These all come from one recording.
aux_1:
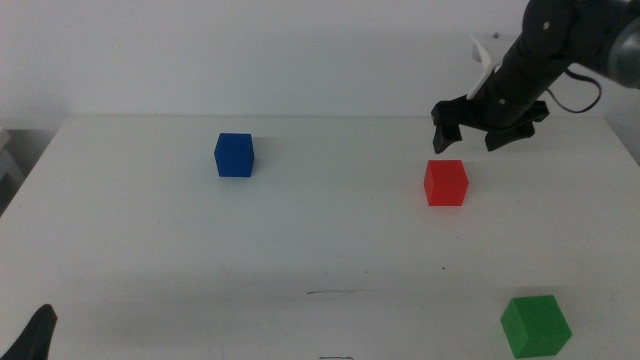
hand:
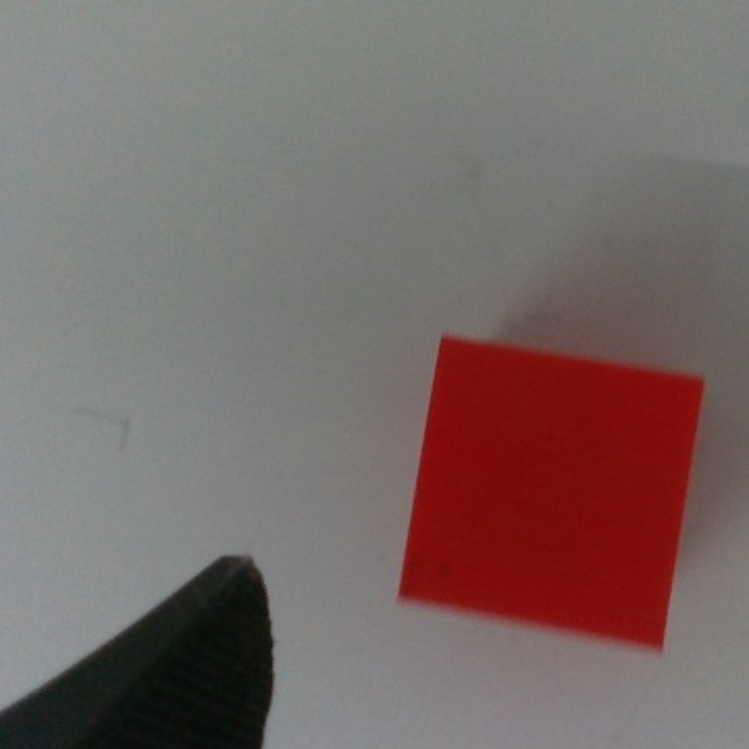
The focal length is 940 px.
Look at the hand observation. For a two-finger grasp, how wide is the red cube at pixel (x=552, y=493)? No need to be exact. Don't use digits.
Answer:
five centimetres
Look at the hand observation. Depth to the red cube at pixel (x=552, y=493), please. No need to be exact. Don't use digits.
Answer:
seventeen centimetres
